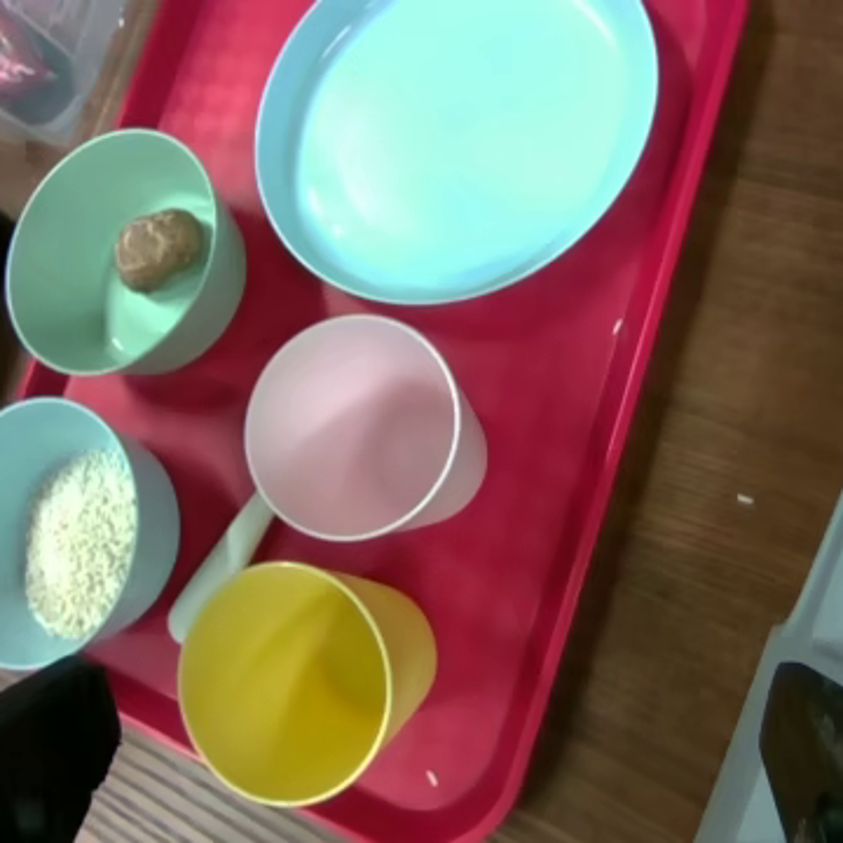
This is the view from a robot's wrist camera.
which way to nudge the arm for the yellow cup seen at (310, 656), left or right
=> left
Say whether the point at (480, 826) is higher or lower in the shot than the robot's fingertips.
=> lower
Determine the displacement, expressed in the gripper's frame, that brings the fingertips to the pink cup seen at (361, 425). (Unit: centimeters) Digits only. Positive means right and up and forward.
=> -2.4, -3.6, 15.9
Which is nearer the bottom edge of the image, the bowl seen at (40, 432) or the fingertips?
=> the fingertips
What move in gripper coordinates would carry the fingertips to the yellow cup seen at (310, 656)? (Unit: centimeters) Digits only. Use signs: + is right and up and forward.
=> -5.1, -14.9, 17.3
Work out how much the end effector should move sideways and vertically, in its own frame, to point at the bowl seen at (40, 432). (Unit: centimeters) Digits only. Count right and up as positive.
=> -18.7, -8.4
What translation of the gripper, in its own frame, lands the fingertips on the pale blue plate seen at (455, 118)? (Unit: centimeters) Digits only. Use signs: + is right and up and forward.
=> 0.9, 5.2, 30.7
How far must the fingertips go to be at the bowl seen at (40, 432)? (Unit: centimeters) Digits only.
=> 32.5
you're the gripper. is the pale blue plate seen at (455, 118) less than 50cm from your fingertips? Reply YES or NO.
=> YES
